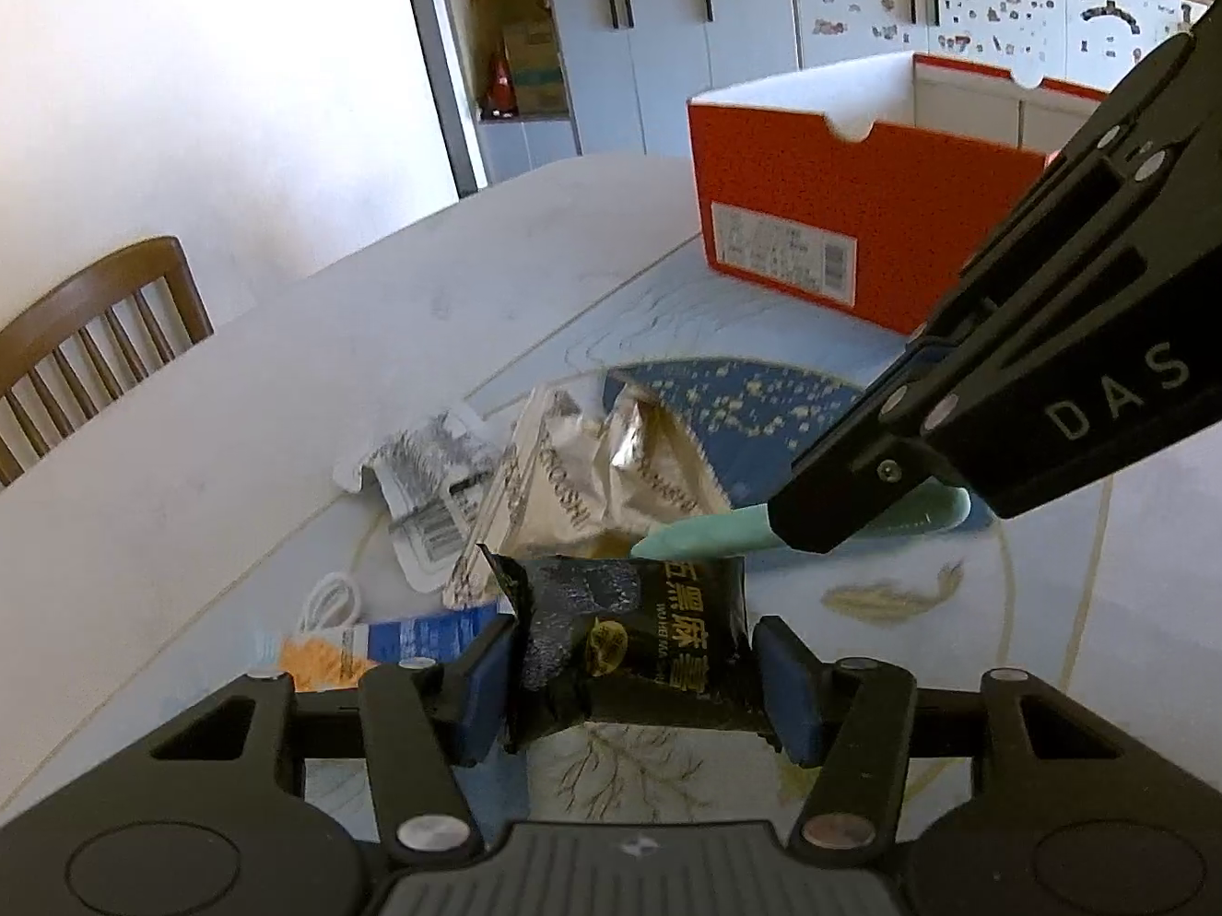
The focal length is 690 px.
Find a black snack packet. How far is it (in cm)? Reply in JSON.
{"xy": [626, 639], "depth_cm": 13.7}
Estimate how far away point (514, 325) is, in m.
0.397
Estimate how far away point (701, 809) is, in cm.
16.8
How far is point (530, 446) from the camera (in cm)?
24.8
